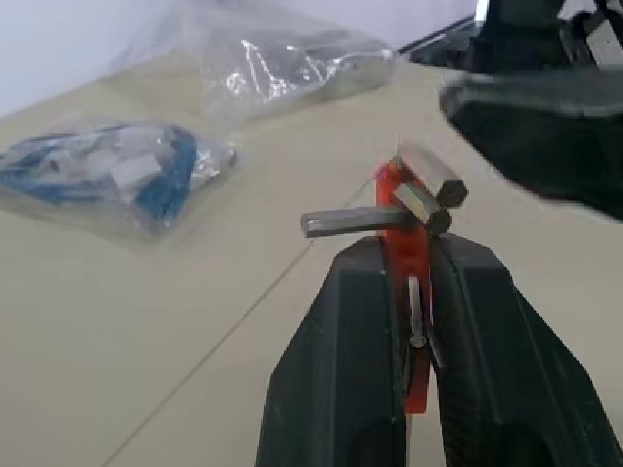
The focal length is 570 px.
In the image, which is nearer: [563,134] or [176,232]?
[563,134]

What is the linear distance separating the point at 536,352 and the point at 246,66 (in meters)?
0.539

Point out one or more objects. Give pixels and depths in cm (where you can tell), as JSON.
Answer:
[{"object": "red hex key holder", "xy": [402, 287]}, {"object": "short bare metal rod", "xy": [347, 222], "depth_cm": 9.2}]

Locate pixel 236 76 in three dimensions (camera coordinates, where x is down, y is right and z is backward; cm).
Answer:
(-15.6, -7.3, -55.7)

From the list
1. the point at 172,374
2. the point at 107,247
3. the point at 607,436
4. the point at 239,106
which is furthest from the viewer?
the point at 239,106

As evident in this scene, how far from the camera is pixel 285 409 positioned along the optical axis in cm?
6.4

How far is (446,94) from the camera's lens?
0.074 meters

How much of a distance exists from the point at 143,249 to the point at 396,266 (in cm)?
32.9

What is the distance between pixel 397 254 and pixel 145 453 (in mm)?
220

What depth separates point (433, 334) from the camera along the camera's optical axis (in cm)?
8.2

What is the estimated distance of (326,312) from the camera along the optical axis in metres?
0.072

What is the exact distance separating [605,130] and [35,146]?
1.583ft

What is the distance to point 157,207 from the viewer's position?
0.410 meters

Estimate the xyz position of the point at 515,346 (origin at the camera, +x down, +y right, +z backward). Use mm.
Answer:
(13, 24, -65)

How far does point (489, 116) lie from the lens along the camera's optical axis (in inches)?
2.86

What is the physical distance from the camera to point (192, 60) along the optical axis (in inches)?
21.77

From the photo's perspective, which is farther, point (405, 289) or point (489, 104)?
point (405, 289)

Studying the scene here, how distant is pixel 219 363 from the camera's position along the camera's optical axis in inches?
12.37
